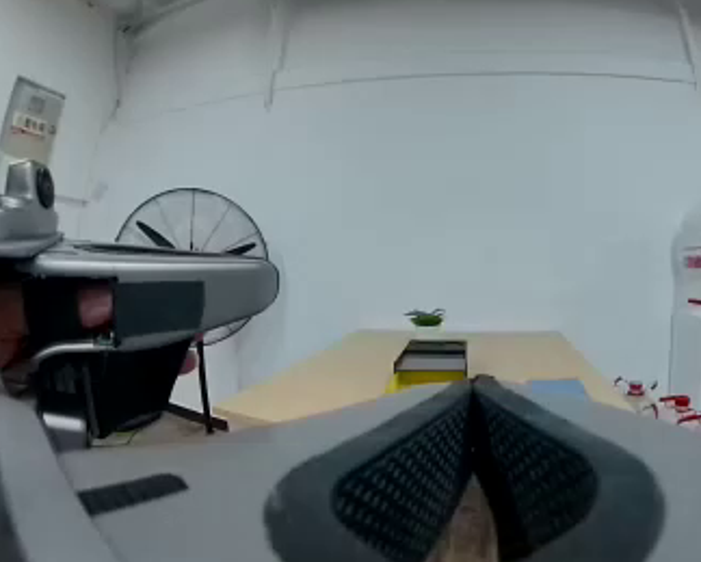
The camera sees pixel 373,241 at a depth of 1.66 metres.
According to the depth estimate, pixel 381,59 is 1.60 metres from the camera.
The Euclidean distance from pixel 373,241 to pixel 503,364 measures 0.90 metres.
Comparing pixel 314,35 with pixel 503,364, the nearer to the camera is pixel 503,364.
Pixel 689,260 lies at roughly 0.93 metres from the camera.
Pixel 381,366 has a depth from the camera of 1.12 metres.
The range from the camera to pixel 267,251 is 1.79 metres.
